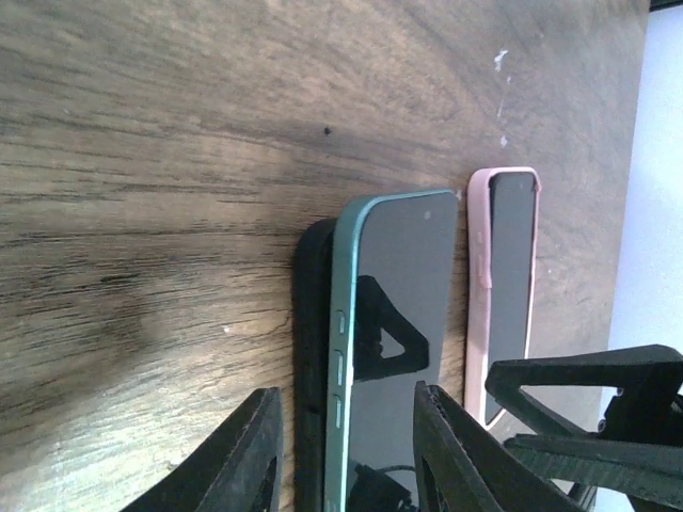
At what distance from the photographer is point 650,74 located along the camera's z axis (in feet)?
2.091

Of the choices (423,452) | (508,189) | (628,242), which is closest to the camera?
(423,452)

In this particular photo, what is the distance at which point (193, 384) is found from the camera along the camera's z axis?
0.362 feet

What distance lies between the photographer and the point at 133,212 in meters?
0.095

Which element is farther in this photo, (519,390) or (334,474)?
(519,390)

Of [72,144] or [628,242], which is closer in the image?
[72,144]

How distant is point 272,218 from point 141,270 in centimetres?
4.1

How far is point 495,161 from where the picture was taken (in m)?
0.243

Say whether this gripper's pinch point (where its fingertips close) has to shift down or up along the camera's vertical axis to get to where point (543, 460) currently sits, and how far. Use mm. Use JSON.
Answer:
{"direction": "down", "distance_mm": 28}

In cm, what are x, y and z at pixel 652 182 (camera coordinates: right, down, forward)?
(47.0, -11.8, 63.3)

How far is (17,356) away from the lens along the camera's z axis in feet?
0.265

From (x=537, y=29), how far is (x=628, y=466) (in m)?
0.267

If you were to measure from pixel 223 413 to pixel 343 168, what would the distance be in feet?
0.286

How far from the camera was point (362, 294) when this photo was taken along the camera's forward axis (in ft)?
0.386

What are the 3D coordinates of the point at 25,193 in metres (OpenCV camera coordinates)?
(-0.061, -0.013, 0.079)

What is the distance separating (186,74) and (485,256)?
166 millimetres

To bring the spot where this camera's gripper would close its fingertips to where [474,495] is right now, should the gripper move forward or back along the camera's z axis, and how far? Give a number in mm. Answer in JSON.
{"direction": "back", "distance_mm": 39}

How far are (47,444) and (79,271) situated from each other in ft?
0.120

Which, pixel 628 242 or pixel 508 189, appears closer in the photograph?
pixel 508 189

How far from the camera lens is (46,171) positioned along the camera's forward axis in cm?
8.1

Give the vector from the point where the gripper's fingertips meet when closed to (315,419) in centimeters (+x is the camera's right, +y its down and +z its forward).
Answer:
(-1.0, 1.6, 3.7)

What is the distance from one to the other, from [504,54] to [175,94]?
0.206 m

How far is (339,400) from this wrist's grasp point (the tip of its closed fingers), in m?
0.029

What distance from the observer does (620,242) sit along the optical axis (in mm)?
611

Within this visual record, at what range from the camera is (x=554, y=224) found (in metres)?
0.345

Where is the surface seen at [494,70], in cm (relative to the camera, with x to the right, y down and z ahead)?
(8.3, -10.5, 23.1)

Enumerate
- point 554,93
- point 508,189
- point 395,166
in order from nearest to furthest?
point 395,166
point 508,189
point 554,93
